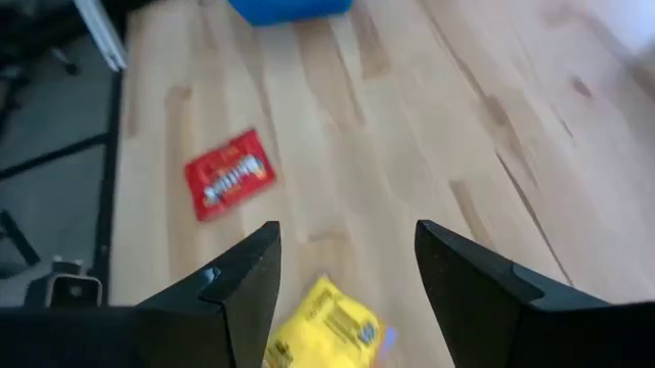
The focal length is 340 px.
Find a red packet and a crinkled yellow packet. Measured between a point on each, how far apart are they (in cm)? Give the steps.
Red packet: pixel (230, 173), depth ≈ 31.5 cm
Crinkled yellow packet: pixel (331, 337), depth ≈ 21.3 cm
Difference in the image plane ≈ 14.3 cm
Depth difference = 31.5 - 21.3 = 10.2 cm
Distance = √(difference in the image plane² + depth difference²) = √(14.3² + 10.2²) = 17.6 cm
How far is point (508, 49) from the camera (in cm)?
30.0
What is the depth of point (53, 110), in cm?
188.8
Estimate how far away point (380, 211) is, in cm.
26.9
